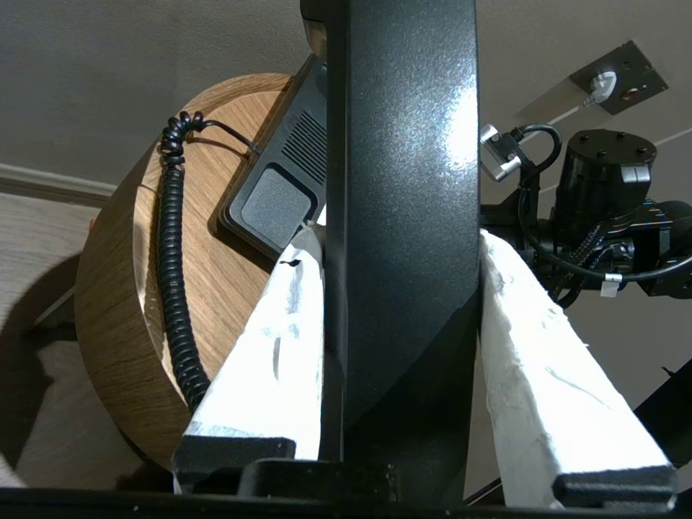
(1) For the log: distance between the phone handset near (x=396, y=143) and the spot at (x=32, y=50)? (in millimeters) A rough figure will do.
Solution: 601mm.
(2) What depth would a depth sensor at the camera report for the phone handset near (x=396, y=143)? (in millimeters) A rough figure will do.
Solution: 98mm.
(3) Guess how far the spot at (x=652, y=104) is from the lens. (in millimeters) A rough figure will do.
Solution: 778mm.
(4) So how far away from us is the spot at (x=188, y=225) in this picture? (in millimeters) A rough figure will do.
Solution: 366mm.
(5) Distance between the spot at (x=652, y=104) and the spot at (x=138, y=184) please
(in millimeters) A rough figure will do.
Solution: 826mm.
